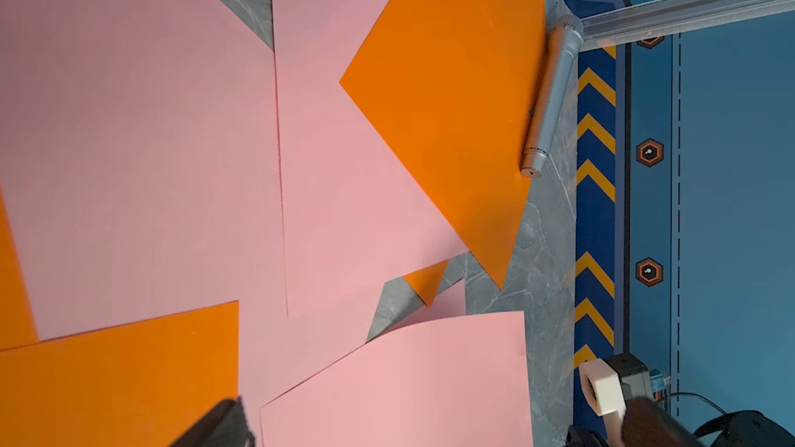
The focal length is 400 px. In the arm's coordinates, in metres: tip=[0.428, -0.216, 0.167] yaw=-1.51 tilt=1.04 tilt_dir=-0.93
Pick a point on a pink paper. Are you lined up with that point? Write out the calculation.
Pink paper: at (393, 440)
Going straight down, the gripper lands at: (170, 320)
Error right in the picture ≈ 0.154 m
Error up in the picture ≈ -0.121 m
Picture right, in the arm's axes = (cos(yaw), sin(yaw)) = (cos(-1.51), sin(-1.51)) = (0.061, -0.998)
Picture up, in the arm's axes = (-sin(yaw), cos(yaw)) = (0.998, 0.061)
Move = error right · picture right + error up · picture up = 0.154 · (0.061, -0.998) + (-0.121) · (0.998, 0.061) = (-0.111, -0.161) m
New position = tip + move = (0.428, -0.216) + (-0.111, -0.161) = (0.317, -0.377) m
Length of the move = √((-0.111)² + (-0.161)²) = 0.196 m
Lined up (within 0.02 m)? 0.196 ≥ 0.02, so no
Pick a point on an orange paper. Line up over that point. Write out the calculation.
Orange paper: at (440, 80)
Going straight down, the gripper lands at: (170, 320)
Error right in the picture ≈ 0.209 m
Error up in the picture ≈ 0.153 m
Picture right, in the arm's axes = (cos(yaw), sin(yaw)) = (cos(-1.51), sin(-1.51)) = (0.061, -0.998)
Picture up, in the arm's axes = (-sin(yaw), cos(yaw)) = (0.998, 0.061)
Move = error right · picture right + error up · picture up = 0.209 · (0.061, -0.998) + 0.153 · (0.998, 0.061) = (0.165, -0.199) m
New position = tip + move = (0.428, -0.216) + (0.165, -0.199) = (0.593, -0.415) m
Length of the move = √(0.165² + (-0.199)²) = 0.259 m
Lined up before the move (within 0.02 m)? 0.259 ≥ 0.02, so no
